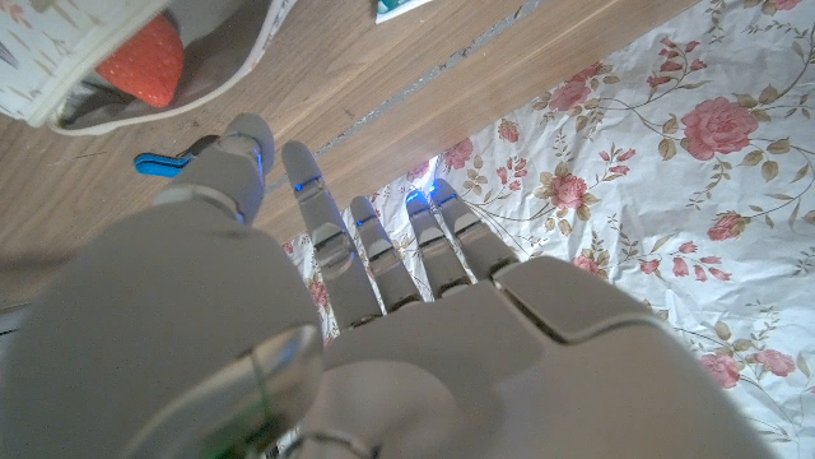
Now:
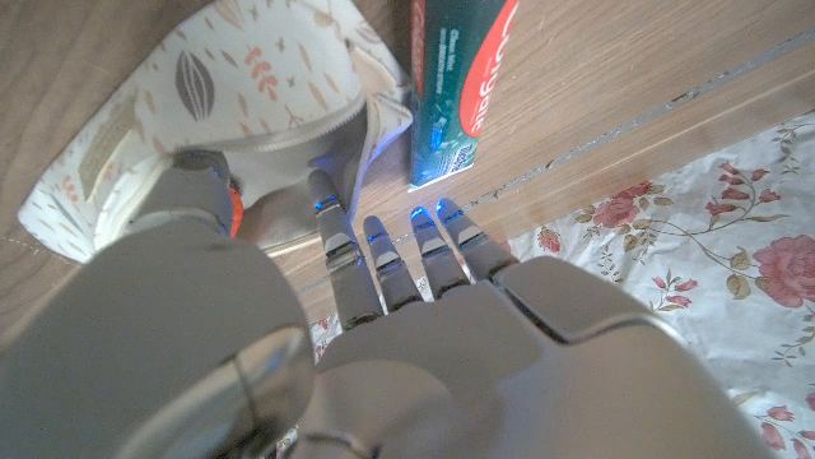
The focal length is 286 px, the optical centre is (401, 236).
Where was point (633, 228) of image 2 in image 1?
[584, 109]
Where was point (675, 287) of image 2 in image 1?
[617, 158]
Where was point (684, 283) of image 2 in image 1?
[625, 153]
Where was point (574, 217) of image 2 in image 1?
[532, 105]
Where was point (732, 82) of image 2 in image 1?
out of view
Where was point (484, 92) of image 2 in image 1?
out of view
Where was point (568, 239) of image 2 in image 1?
[526, 127]
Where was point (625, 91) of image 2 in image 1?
out of view
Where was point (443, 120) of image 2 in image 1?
out of view
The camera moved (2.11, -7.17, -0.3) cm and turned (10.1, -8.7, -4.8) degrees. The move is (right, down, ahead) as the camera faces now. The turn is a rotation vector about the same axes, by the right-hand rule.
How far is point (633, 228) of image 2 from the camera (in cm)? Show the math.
Match in image 1: (584, 109)
Lens distortion: small, but non-square pixels can throw off triangulation
Depth ≈ 45.0 cm
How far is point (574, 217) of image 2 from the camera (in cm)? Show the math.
Match in image 1: (532, 105)
Lens distortion: small, but non-square pixels can throw off triangulation
Depth ≈ 50.2 cm
